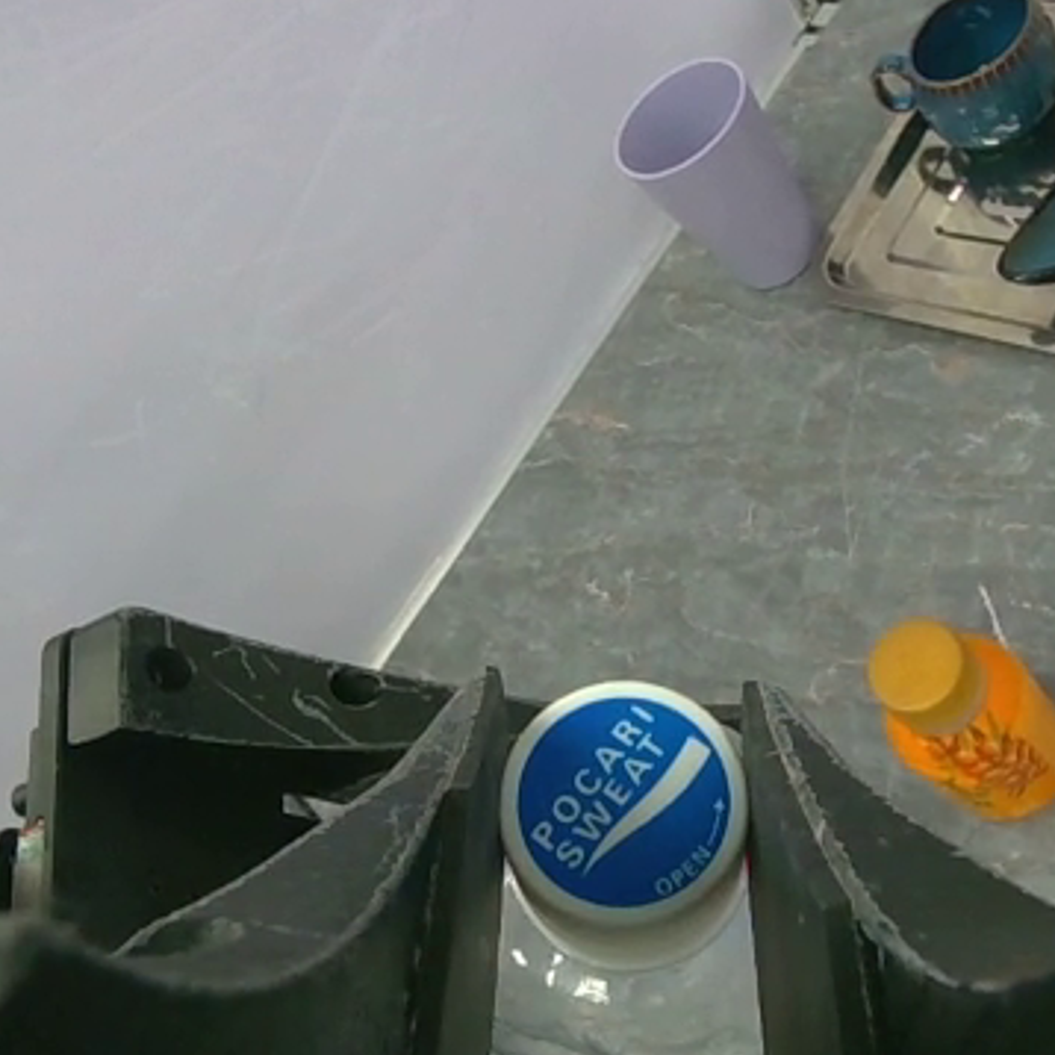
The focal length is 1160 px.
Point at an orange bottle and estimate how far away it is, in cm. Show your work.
Pixel: (968, 714)
Opposite edges: (930, 777), (1010, 653)
Size in the image = √((1010 − 930)² + (777 − 653)²) = 148 px
Physical size ≈ 5.9 cm
Depth = focal length × physical size / size in the image = 1160 × 5.9 / 148 = 46.2 cm
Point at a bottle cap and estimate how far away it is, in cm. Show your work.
Pixel: (923, 670)
Opposite edges: (885, 635), (968, 718)
Size in the image = √((968 − 885)² + (718 − 635)²) = 117 px
Physical size ≈ 4.4 cm
Depth = focal length × physical size / size in the image = 1160 × 4.4 / 117 = 43.6 cm
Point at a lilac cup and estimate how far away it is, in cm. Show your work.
Pixel: (699, 145)
Opposite edges: (650, 90), (815, 255)
Size in the image = √((815 − 650)² + (255 − 90)²) = 233 px
Physical size ≈ 14.2 cm
Depth = focal length × physical size / size in the image = 1160 × 14.2 / 233 = 70.7 cm
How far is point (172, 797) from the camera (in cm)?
19.0
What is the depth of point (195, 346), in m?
0.698
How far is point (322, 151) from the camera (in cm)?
70.6
